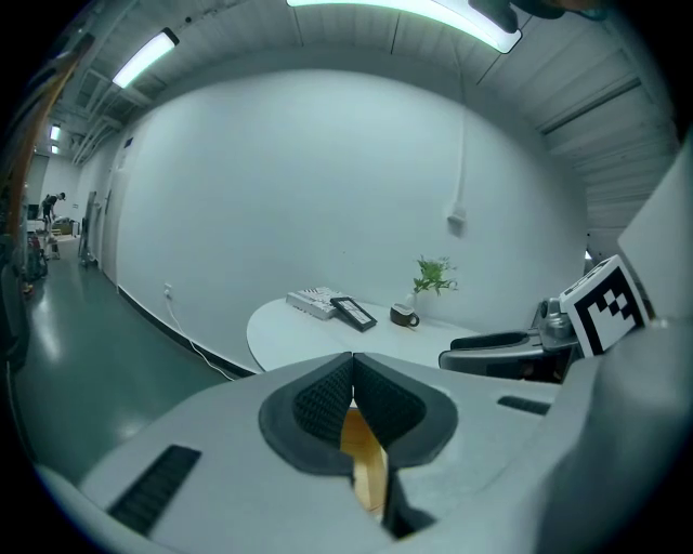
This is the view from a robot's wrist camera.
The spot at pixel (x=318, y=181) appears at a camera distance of 0.748 m.
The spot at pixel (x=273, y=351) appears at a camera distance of 0.293 m.
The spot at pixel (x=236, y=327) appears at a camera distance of 0.854 m.
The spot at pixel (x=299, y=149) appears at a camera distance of 0.725 m.
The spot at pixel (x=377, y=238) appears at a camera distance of 0.781 m.
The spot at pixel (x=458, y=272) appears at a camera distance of 0.796 m.
